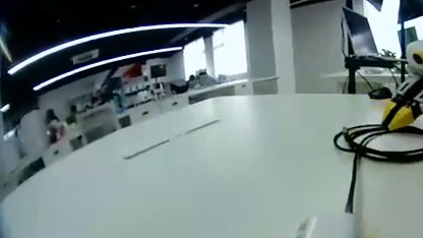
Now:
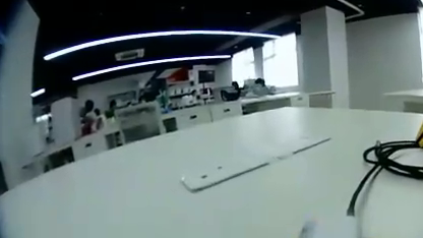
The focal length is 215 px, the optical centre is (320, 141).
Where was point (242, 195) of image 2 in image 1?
[150, 156]
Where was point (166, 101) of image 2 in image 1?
[122, 99]
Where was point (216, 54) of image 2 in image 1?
[167, 47]
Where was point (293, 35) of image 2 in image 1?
[241, 22]
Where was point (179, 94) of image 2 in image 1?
[134, 90]
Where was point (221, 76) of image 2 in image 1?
[173, 69]
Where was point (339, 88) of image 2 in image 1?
[283, 73]
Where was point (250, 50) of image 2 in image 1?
[201, 40]
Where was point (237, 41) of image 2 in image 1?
[187, 32]
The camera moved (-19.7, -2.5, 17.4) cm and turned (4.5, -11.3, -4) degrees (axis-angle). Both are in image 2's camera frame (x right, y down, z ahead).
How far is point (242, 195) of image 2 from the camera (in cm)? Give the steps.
Match in image 1: (150, 156)
Lens distortion: too large to triangulate
Depth by eye ≈ 23.3 cm
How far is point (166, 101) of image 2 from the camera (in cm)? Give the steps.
Match in image 1: (122, 99)
Lens distortion: too large to triangulate
Depth by eye ≈ 449.5 cm
